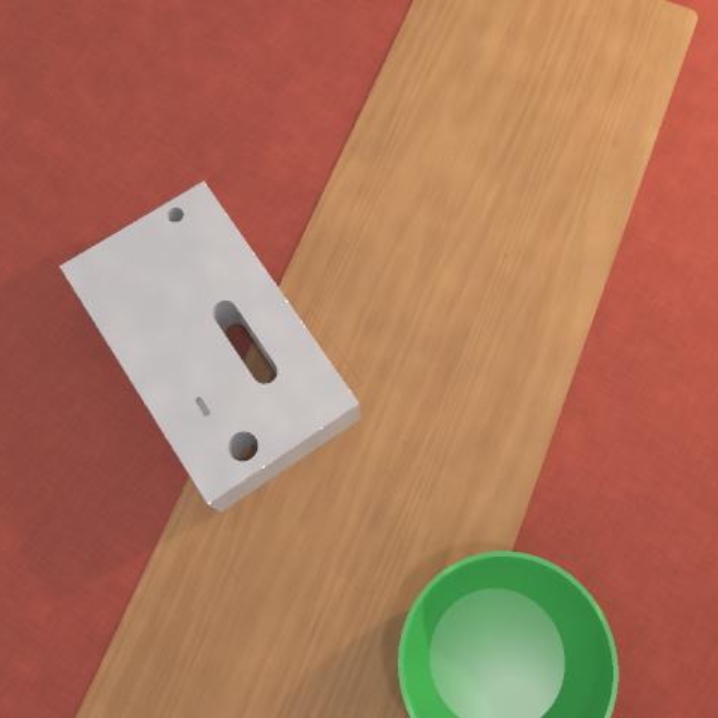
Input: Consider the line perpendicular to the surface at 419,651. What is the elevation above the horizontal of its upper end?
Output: Approximately 39°.
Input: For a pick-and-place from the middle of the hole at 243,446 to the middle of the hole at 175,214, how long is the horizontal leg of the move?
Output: Approximately 156 millimetres.
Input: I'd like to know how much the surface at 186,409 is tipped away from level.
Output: Approximately 0°.
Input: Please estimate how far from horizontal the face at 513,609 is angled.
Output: Approximately 0°.
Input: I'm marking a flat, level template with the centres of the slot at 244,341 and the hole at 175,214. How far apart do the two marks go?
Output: Approximately 96 millimetres.
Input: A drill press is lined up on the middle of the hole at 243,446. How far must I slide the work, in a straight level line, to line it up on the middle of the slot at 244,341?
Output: Approximately 64 millimetres.
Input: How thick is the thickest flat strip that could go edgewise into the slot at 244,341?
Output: Approximately 15 millimetres.
